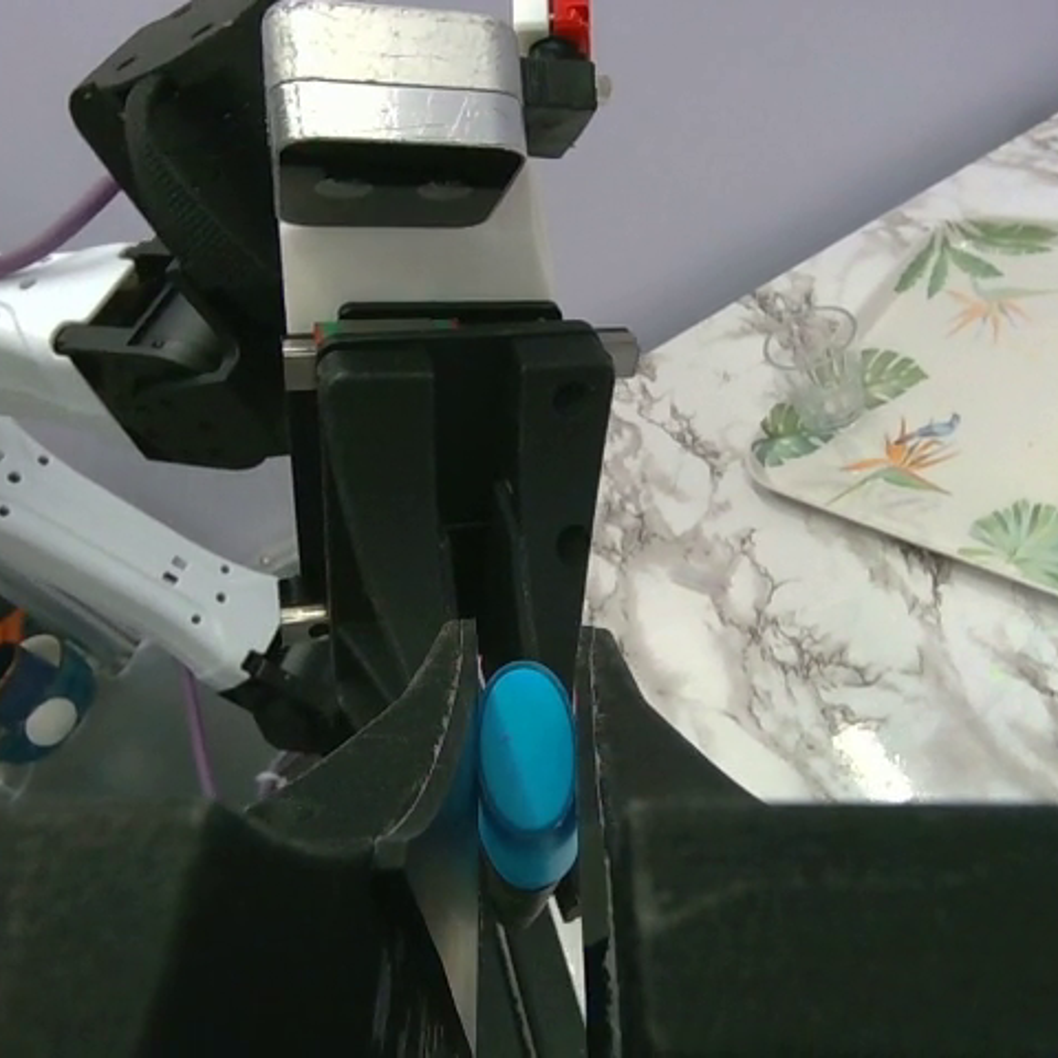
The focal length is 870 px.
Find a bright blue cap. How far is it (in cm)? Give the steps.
Location: (525, 728)
Opposite edges: (527, 662), (527, 891)
Span in pixels = 891 − 662 = 229 px
True span ≈ 3.2 cm
Distance = focal length × true span / span in pixels = 870 × 3.2 / 229 = 12.2 cm
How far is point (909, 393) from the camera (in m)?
0.614
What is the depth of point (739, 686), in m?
0.533
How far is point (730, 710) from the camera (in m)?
0.525
